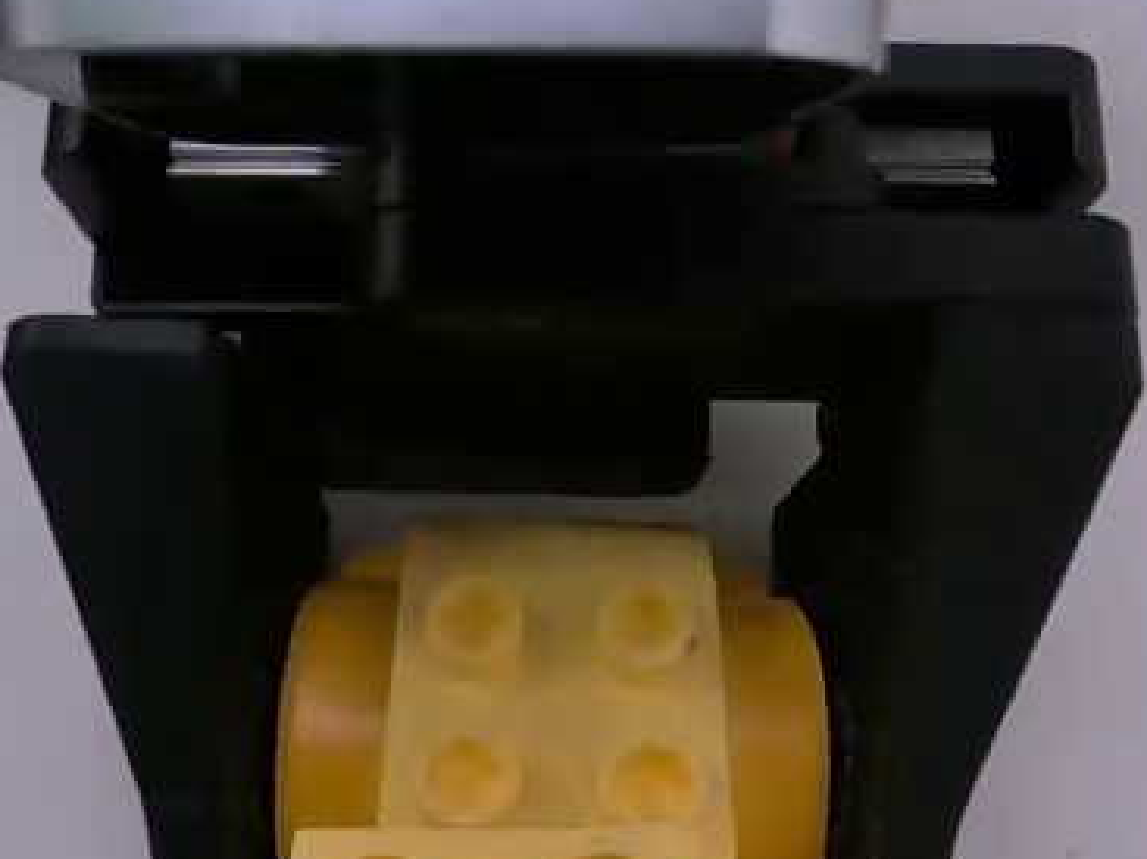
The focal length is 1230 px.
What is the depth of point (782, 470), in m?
0.18
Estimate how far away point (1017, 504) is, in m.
0.10
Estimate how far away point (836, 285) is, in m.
0.10
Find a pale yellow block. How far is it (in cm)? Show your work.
Pixel: (557, 701)
Opposite edges: (392, 685), (725, 713)
Span in the image = √((725 - 392)² + (713 - 685)²) = 334 px
Physical span ≈ 3.0 cm
Depth = focal length · physical span / span in the image = 1230 · 3.0 / 334 = 11.0 cm
